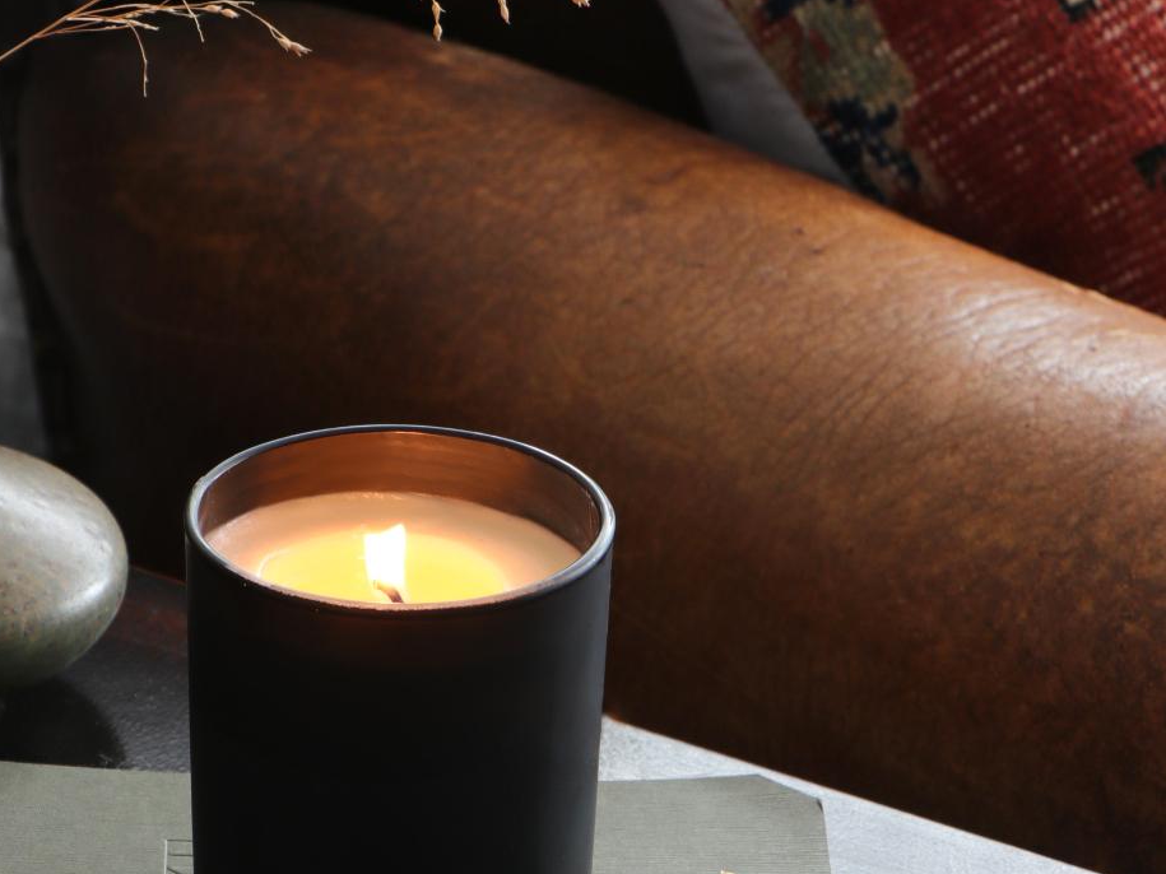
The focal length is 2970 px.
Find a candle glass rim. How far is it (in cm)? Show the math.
Pixel: (416, 609)
Edge pixels: (185, 519), (614, 535)
Apparent span = √((614 - 185)² + (535 - 519)²) = 429 px
Physical span ≈ 8.8 cm
Depth = focal length · physical span / apparent span = 2970 · 8.8 / 429 = 60.9 cm
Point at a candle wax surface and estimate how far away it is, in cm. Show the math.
Pixel: (431, 548)
Edge pixels: (205, 539), (577, 553)
Apparent span = √((577 - 205)² + (553 - 539)²) = 372 px
Physical span ≈ 8.1 cm
Depth = focal length · physical span / apparent span = 2970 · 8.1 / 372 = 64.7 cm
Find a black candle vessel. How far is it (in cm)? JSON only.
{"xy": [396, 748], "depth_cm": 59.5}
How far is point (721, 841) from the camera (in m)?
0.697
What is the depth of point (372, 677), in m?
0.590
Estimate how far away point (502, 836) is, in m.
0.609
